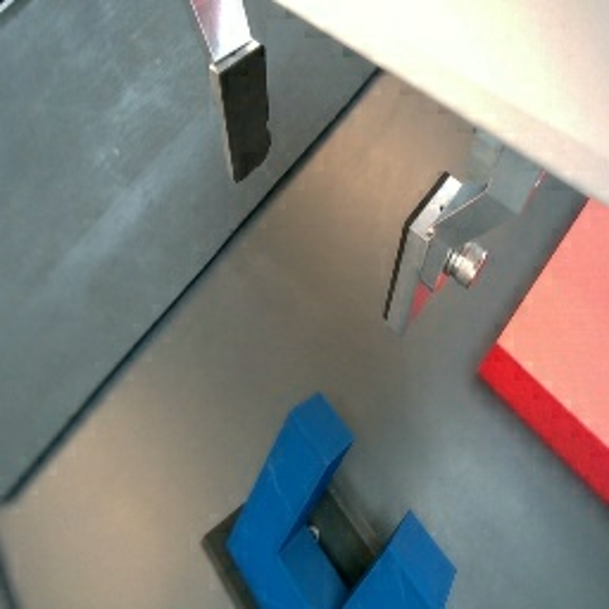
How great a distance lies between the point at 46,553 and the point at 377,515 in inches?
10.35

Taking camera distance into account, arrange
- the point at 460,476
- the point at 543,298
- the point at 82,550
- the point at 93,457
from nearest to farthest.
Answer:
the point at 543,298 → the point at 460,476 → the point at 82,550 → the point at 93,457

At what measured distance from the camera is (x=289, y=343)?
0.316m

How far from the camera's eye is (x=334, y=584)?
0.225 metres

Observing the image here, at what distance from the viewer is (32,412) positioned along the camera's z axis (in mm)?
309

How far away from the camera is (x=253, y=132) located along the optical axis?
0.145m

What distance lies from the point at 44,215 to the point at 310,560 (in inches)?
11.16

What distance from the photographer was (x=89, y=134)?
30.3cm

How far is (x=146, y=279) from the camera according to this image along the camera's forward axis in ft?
1.081

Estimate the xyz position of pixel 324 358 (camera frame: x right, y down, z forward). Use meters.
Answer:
(0.022, 0.033, 0.307)

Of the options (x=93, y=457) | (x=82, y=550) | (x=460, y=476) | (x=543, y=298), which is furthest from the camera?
(x=93, y=457)

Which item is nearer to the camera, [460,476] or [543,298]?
[543,298]

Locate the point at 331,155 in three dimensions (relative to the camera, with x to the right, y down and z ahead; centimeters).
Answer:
(3.4, -11.1, 36.9)

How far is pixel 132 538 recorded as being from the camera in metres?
0.287

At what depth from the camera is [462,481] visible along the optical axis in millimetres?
262

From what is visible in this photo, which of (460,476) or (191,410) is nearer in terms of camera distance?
(460,476)

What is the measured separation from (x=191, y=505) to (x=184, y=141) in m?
0.231

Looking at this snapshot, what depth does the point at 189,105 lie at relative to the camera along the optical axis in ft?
1.075

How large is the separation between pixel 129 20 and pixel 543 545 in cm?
42.8

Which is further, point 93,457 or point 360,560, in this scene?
point 93,457

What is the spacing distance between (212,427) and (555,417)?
244 millimetres

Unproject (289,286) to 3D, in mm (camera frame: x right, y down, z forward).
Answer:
(-8, -12, 333)

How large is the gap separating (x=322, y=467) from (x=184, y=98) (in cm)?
26.5
